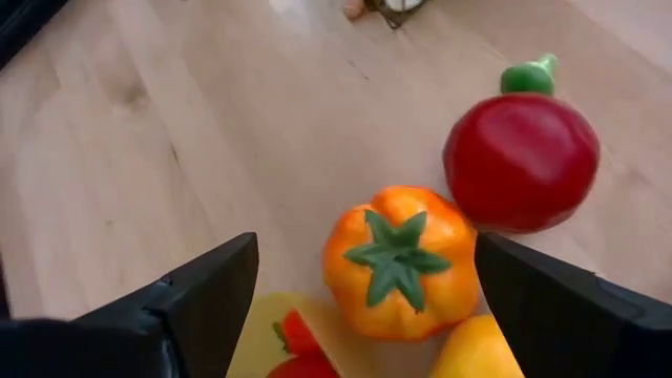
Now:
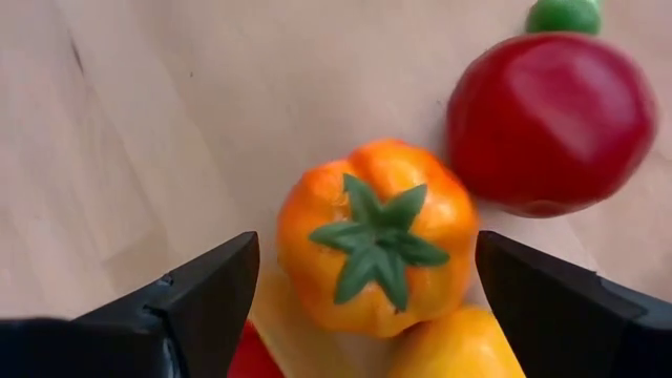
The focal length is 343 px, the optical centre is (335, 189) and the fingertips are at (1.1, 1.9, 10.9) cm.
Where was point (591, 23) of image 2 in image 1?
[544, 84]
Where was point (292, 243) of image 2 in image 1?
[332, 264]
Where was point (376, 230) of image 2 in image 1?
[393, 249]
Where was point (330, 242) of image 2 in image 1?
[357, 259]
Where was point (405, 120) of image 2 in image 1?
[418, 172]
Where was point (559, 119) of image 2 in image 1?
[521, 154]
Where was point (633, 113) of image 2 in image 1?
[576, 146]
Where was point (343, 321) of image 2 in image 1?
[376, 323]
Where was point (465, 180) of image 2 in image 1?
[464, 208]
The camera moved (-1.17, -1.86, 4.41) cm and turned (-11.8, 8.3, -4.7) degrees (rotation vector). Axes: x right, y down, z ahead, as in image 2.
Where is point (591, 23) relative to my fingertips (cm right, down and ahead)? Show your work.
Same point in image 1: (544, 84)
Lens distortion: small
Without the rotation = (544, 84) rotated by (11.8, -8.3, 4.7) degrees = (505, 29)
Disparity in x = 505 − 591 = -86 px
Pixels from centre = 505 − 335 = 170 px
Depth = (focal length × move right − pixels from centre × move ahead) / disparity = (343 × (-1.17) − 170 × 4.41) / (-86) = (-401.31 − 749.7) / (-86) = -1151.01 / (-86) = 13.4 cm
Right of the camera ≈ 10.2 cm
Down from the camera ≈ -6.6 cm
Offset = (right, down, depth) − fingertips = (10.2, -6.6, 13.4) − (1.1, 1.9, 10.9) = (9.1, -8.5, 2.5) cm
Between the fingers? no
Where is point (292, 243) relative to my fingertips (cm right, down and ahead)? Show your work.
Same point in image 1: (332, 264)
Lens distortion: small
Without the rotation = (332, 264) rotated by (11.8, -8.3, 4.7) degrees = (279, 190)
Disparity in y = 190 − 243 = -53 px
Pixels from centre = 190 − 189 = 1 px
Depth = (focal length × move down − pixels from centre × move ahead) / disparity = (343 × (-1.86) − 1 × 4.41) / (-53) = (-637.98 − 4.41) / (-53) = -642.39 / (-53) = 12.1 cm
Right of the camera = (x − centre x) × depth / focal length = (292 − 335) × 12.1 / 343 = -1.5 cm
Down from the camera = (y − centre y) × depth / focal length = (243 − 189) × 12.1 / 343 = 1.9 cm
Offset = (right, down, depth) − fingertips = (-1.5, 1.9, 12.1) − (1.1, 1.9, 10.9) = (-2.6, 0.0, 1.2) cm
Between the fingers? maybe
